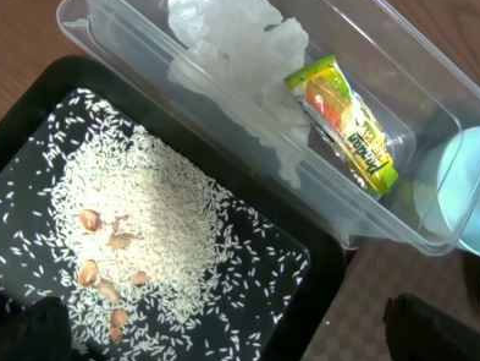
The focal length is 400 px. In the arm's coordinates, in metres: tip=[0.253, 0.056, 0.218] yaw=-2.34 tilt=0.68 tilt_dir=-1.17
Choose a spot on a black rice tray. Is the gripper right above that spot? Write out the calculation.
Black rice tray: pixel (235, 267)
Going straight down, the gripper lands at: (136, 262)
Error right in the picture ≈ 0.081 m
Error up in the picture ≈ -0.004 m
Picture right, in the arm's axes = (cos(yaw), sin(yaw)) = (cos(-2.34), sin(-2.34)) = (-0.696, -0.718)
Picture up, in the arm's axes = (-sin(yaw), cos(yaw)) = (0.718, -0.696)
Move = error right × picture right + error up × picture up = 0.081 × (-0.696, -0.718) + (-0.004) × (0.718, -0.696) = (-0.059, -0.055) m
Target = tip + move = (0.253, 0.056) + (-0.059, -0.055) = (0.194, 0.001) m
Distance to move = √((-0.059)² + (-0.055)²) = 0.081 m
Lined up (within 0.02 m)? 0.081 ≥ 0.02, so no
